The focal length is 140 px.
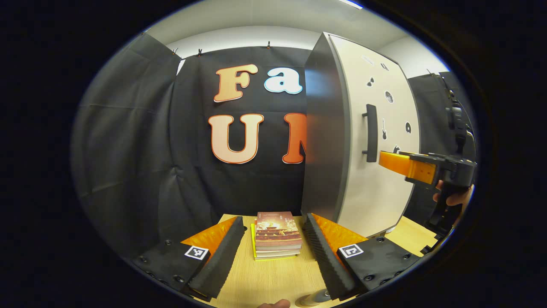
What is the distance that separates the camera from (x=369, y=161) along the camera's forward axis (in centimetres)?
24.7

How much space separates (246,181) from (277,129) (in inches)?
15.03

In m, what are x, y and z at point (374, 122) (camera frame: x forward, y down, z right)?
(0.236, -0.085, 0.216)

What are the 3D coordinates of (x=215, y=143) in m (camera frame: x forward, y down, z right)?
(0.762, -0.087, -0.358)

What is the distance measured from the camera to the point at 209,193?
810 mm

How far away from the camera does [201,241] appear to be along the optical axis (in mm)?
80

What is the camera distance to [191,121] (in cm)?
73.2

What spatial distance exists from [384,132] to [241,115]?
71.2cm

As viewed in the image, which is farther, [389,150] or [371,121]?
[389,150]

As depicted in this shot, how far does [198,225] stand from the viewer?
744mm

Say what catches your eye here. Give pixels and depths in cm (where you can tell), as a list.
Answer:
- light wooden table [273, 279]
- handle [371, 132]: 24.0 cm

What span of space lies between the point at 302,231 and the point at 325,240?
0.659 m

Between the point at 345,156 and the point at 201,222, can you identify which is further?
the point at 201,222

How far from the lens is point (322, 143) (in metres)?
0.436

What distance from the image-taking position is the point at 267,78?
75.8cm

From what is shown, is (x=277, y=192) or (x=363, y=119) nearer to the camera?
(x=363, y=119)

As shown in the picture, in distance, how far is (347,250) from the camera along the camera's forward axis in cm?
6.0

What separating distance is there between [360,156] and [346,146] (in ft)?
0.143
